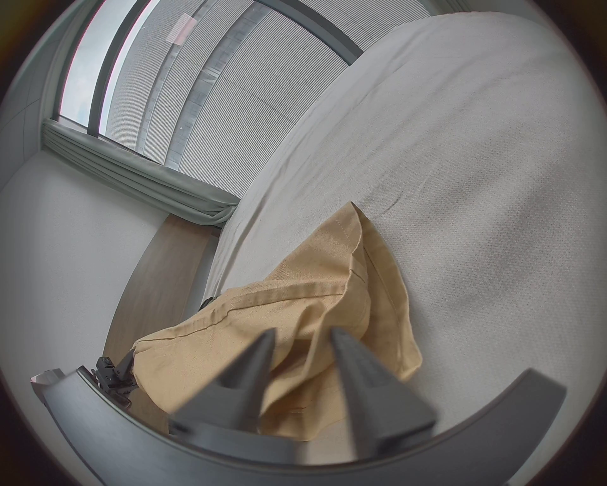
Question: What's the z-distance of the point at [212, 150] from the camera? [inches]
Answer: 39.4 inches.

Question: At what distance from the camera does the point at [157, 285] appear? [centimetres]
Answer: 77.2 centimetres.

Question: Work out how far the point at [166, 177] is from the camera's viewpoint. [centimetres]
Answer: 91.8 centimetres.

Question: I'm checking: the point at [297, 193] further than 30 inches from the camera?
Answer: No.

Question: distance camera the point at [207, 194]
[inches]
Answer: 43.6 inches.

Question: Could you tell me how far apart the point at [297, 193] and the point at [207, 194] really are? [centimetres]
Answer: 107.8 centimetres.

